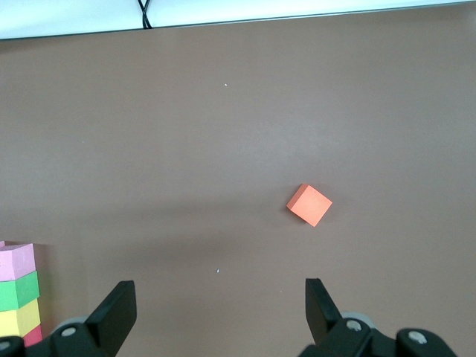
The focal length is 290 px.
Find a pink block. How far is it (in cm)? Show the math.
Pixel: (17, 258)
Edge pixels: (17, 245), (17, 278)
Apparent size = 278 - 245 = 33 px
Real size ≈ 6.9 cm
Distance from the camera = focal length × real size / apparent size = 290 × 6.9 / 33 = 60.6 cm
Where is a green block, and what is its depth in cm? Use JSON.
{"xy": [20, 291], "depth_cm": 59.6}
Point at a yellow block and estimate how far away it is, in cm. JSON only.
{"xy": [17, 323], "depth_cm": 58.8}
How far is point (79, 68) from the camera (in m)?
0.628
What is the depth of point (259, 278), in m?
0.637
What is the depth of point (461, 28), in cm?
61.0
